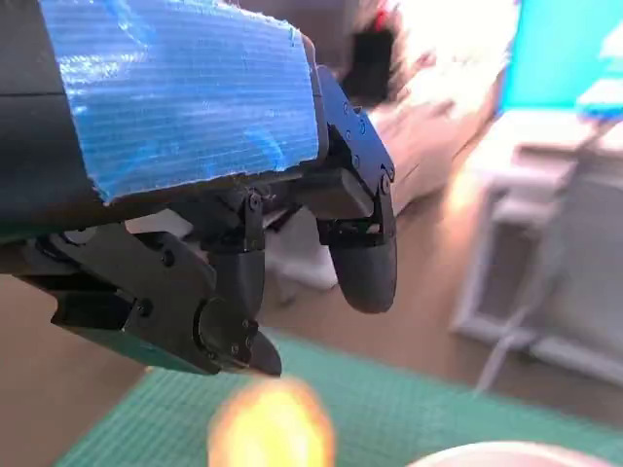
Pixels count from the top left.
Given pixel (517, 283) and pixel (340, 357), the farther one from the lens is pixel (517, 283).
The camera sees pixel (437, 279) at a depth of 185 cm.
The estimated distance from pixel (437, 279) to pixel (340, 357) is 156 cm.
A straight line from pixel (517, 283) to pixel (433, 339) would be 37 cm long.
